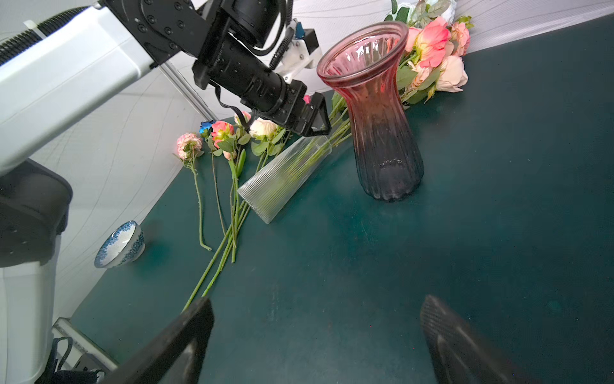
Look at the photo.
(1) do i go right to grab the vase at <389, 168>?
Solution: Yes.
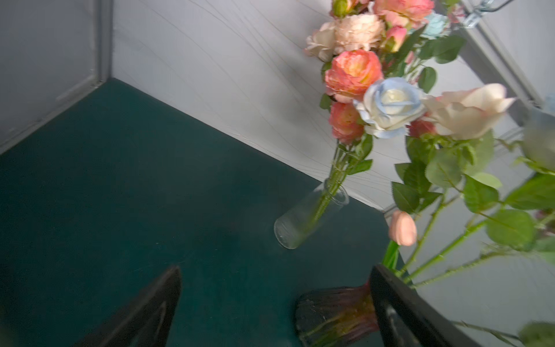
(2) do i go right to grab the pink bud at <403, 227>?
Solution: Yes.
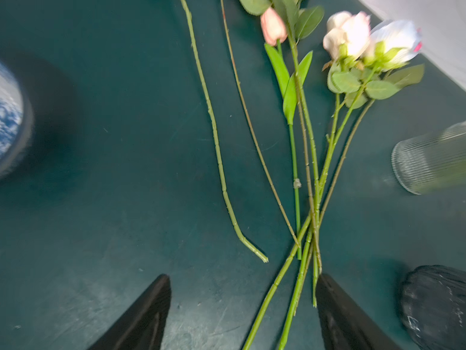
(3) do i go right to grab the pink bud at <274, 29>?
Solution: Yes.
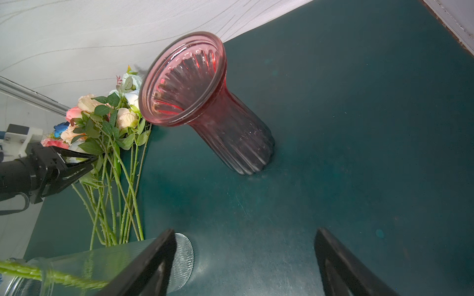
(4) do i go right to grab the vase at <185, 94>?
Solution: No.
